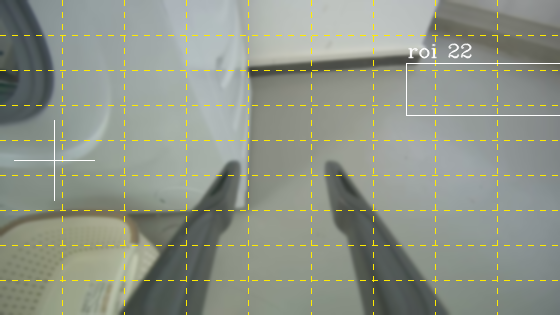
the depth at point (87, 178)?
36.6 centimeters
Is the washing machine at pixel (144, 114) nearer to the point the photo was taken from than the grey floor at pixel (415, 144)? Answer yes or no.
yes
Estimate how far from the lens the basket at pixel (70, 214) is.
37.0 centimeters
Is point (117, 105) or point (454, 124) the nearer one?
point (117, 105)
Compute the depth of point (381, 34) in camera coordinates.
76.6 centimeters
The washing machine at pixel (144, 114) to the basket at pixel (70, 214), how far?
27.9 centimeters
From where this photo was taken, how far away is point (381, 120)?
68.9 centimeters
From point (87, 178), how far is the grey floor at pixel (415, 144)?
78.1 centimeters
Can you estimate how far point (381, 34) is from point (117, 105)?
85.2 centimeters
